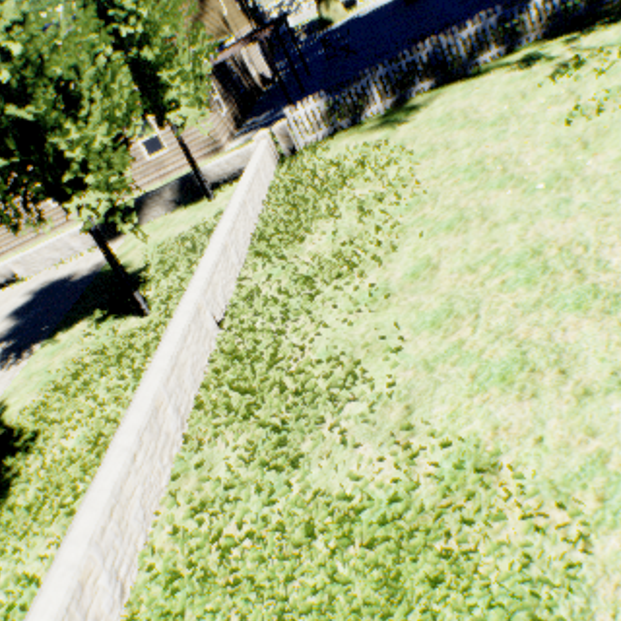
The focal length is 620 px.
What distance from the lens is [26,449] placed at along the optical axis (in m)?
9.47

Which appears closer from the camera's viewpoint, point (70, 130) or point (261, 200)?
point (70, 130)

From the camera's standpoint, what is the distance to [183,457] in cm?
744

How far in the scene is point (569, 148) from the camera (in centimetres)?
1036

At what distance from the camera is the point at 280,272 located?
444 inches

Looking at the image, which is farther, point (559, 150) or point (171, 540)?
point (559, 150)

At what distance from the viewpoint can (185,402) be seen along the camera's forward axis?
8.28 metres

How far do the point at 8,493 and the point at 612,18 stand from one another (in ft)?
55.2

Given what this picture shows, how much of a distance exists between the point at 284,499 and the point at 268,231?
8.08m

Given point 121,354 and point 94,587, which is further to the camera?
point 121,354

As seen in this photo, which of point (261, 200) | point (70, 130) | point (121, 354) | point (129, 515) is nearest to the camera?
point (129, 515)

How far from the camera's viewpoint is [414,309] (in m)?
8.19

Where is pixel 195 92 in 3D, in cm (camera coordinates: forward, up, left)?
(1630, 577, 310)

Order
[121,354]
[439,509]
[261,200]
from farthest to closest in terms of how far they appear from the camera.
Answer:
[261,200] > [121,354] > [439,509]

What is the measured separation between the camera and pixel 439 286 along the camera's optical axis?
8.41 m

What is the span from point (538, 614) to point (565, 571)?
37 cm

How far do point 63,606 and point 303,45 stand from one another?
50627 mm

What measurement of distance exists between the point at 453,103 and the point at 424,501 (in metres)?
12.6

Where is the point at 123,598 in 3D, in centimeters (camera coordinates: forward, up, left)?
(582, -276, 181)

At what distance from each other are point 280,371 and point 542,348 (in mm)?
3288

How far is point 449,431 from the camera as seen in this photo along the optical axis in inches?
237

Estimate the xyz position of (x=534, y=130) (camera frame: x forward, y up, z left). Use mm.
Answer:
(11695, 3275, -4048)

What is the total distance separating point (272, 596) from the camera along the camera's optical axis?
17.0ft
